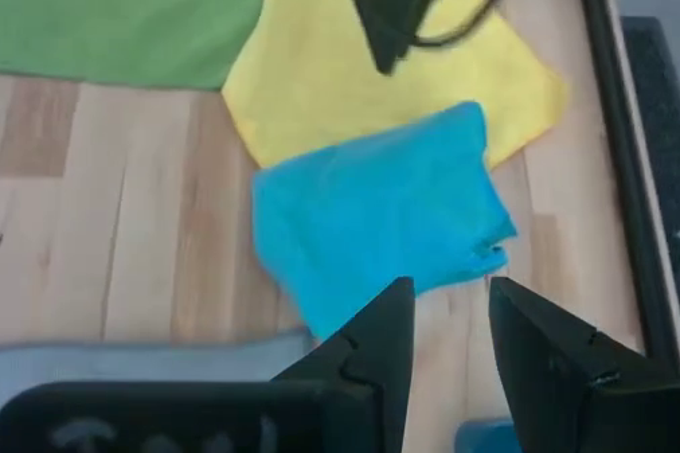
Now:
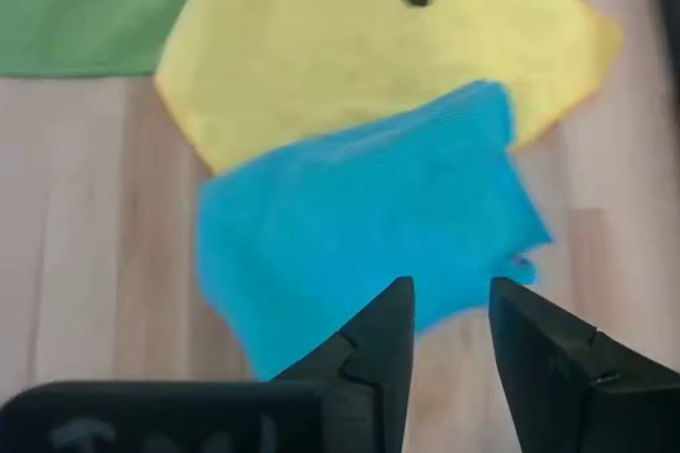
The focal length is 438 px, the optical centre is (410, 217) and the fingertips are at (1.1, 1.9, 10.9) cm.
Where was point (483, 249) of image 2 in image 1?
[467, 235]
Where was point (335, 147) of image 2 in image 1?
[354, 151]
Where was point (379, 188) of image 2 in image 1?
[390, 183]
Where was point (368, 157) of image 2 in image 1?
[383, 159]
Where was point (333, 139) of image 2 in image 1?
[352, 145]
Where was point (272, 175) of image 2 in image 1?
[306, 171]
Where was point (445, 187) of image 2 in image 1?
[439, 187]
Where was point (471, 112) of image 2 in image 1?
[457, 127]
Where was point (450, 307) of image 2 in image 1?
[438, 280]
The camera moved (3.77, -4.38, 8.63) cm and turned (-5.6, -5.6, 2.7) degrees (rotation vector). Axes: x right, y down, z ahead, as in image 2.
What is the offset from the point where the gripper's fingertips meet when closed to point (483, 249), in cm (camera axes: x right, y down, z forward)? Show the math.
Match in image 1: (467, 235)
Lens distortion: small
With the camera's turn undone = (467, 235) rotated by (5.6, 5.6, -2.7) degrees = (511, 188)
Parallax in y = 188 - 249 = -61 px
Pixels from centre = 188 - 217 = -29 px
Depth = (focal length × move down - pixels from centre × move ahead) / parallax = (438 × (-4.38) - (-29) × 8.63) / (-61) = (-1918.44 - (-250.27)) / (-61) = -1668.17 / (-61) = 27.3 cm
Right of the camera = (x - centre x) × depth / focal length = (483 - 410) × 27.3 / 438 = 4.5 cm
Down from the camera = (y - centre y) × depth / focal length = (249 - 217) × 27.3 / 438 = 2.0 cm
Offset = (right, down, depth) - fingertips = (4.5, 2.0, 27.3) - (1.1, 1.9, 10.9) = (3.4, 0.1, 16.4) cm
Would closing now pinch that exact spot? no
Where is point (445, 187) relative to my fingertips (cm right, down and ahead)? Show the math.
Match in image 1: (439, 187)
Lens distortion: small
With the camera's turn undone = (439, 187) rotated by (5.6, 5.6, -2.7) degrees = (481, 141)
Parallax in y = 141 - 187 = -46 px
Pixels from centre = 141 - 217 = -76 px
Depth = (focal length × move down - pixels from centre × move ahead) / parallax = (438 × (-4.38) - (-76) × 8.63) / (-46) = (-1918.44 - (-655.88)) / (-46) = -1262.56 / (-46) = 27.4 cm
Right of the camera = (x - centre x) × depth / focal length = (445 - 410) × 27.4 / 438 = 2.2 cm
Down from the camera = (y - centre y) × depth / focal length = (187 - 217) × 27.4 / 438 = -1.9 cm
Offset = (right, down, depth) - fingertips = (2.2, -1.9, 27.4) - (1.1, 1.9, 10.9) = (1.1, -3.8, 16.5) cm
Would closing now pinch that exact spot? no
